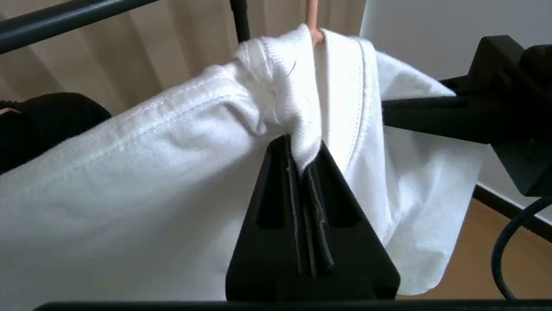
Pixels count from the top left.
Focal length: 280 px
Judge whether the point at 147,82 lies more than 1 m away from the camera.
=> no
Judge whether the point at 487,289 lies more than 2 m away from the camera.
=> no
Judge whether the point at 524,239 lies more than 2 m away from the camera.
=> no
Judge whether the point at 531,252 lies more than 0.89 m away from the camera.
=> yes
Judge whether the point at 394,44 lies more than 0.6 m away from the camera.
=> yes
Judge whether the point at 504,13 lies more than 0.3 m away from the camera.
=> yes
